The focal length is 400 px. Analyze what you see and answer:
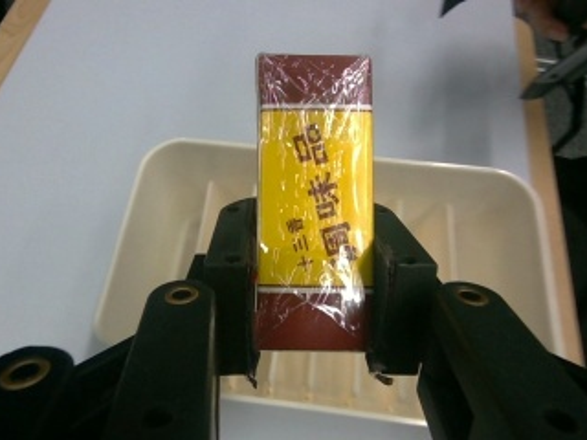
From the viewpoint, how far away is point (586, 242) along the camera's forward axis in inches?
15.18

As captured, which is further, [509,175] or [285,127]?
[509,175]

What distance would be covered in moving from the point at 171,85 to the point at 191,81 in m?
0.020

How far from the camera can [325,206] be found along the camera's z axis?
8.9 cm

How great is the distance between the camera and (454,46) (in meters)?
0.416

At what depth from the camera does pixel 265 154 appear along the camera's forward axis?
8.8cm

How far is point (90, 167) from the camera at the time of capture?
0.340m

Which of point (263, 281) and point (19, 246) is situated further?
point (19, 246)

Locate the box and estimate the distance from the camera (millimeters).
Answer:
(314, 197), 89 millimeters

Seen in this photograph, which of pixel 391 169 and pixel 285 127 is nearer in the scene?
pixel 285 127

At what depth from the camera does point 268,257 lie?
0.291ft

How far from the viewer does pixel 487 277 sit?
0.876 feet

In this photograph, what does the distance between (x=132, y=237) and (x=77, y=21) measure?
329 millimetres

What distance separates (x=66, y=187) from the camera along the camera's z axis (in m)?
0.331

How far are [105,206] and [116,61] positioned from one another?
0.166 metres

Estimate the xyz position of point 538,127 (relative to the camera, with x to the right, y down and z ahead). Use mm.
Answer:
(224, -85, 379)

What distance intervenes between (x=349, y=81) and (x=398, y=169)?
0.166m

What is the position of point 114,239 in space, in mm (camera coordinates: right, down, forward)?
(-145, 16, 314)
